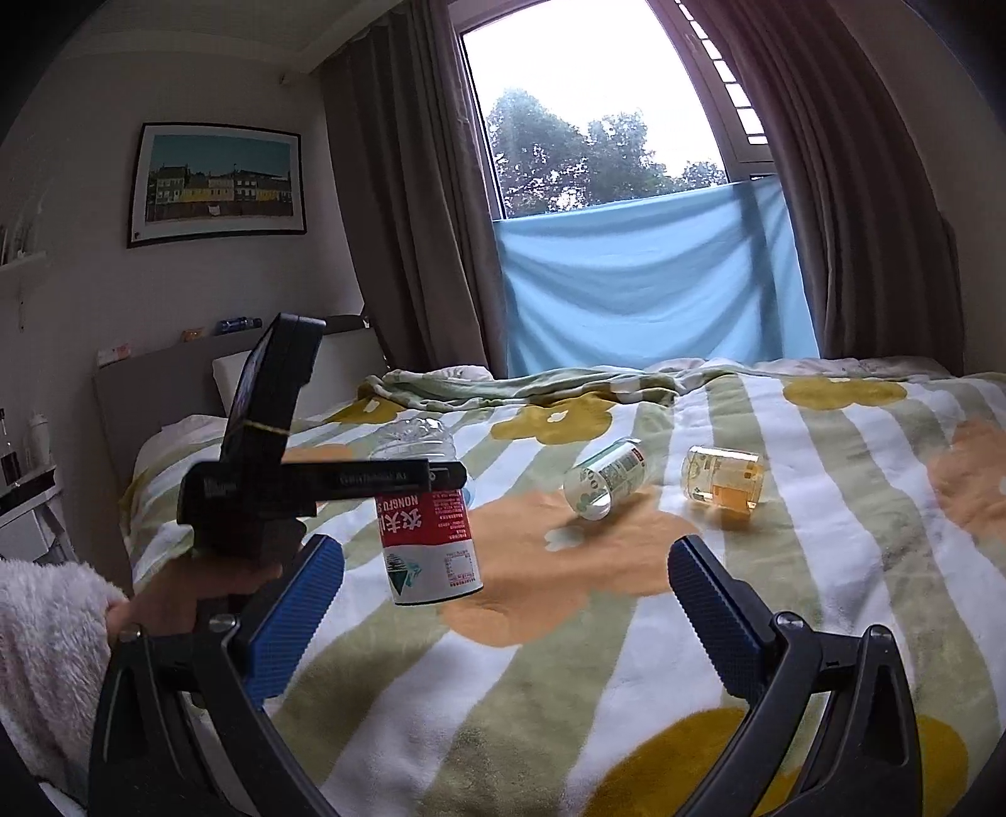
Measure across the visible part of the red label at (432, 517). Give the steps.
Real size ≈ 5.7 cm
Edges: (378, 522), (466, 515)
Size in the image = √((466 - 378)² + (522 - 515)²) = 88 px
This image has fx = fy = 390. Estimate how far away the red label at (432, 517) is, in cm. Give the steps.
Distance from the camera = focal length · real size / size in the image = 390 · 5.7 / 88 = 25.3 cm
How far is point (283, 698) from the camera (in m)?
0.20
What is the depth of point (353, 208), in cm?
129.3
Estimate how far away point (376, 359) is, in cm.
137.3
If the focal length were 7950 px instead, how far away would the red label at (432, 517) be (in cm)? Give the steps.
Distance from the camera = focal length · real size / size in the image = 7950 · 5.7 / 88 = 514.9 cm
